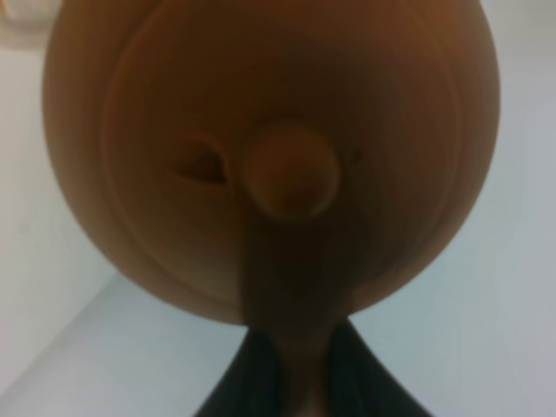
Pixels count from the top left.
Taking depth into account, the spot at (94, 396) and the spot at (549, 122) are 43.9cm apart.
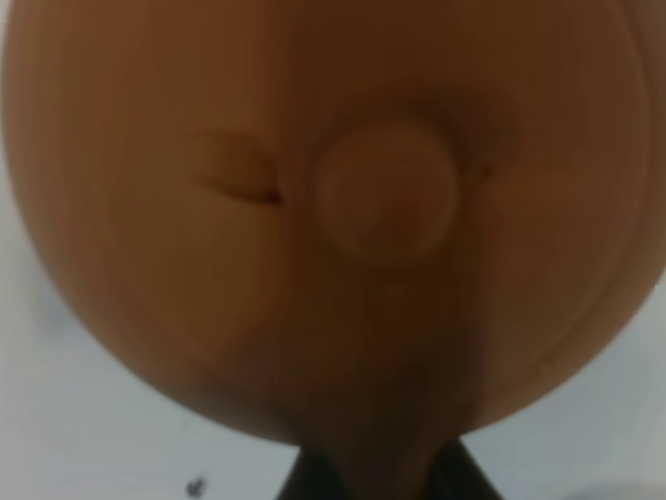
Taking depth into account, the spot at (94, 478) and the spot at (168, 438) are 1.9cm apart.
